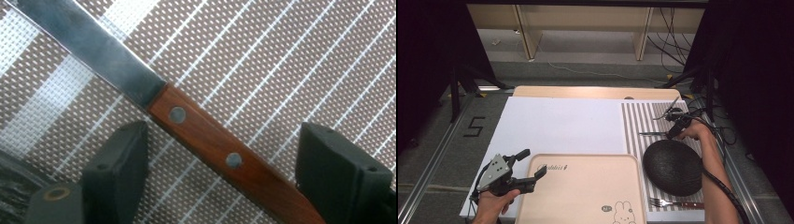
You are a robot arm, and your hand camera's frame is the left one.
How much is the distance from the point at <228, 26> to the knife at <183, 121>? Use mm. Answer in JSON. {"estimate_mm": 41}
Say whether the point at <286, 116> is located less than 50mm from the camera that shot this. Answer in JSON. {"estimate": false}
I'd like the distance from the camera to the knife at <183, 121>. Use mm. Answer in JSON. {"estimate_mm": 96}
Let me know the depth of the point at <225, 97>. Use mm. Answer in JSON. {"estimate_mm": 108}
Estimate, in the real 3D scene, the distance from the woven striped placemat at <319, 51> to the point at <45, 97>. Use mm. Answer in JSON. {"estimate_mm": 108}
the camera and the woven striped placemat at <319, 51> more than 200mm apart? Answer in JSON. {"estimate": false}
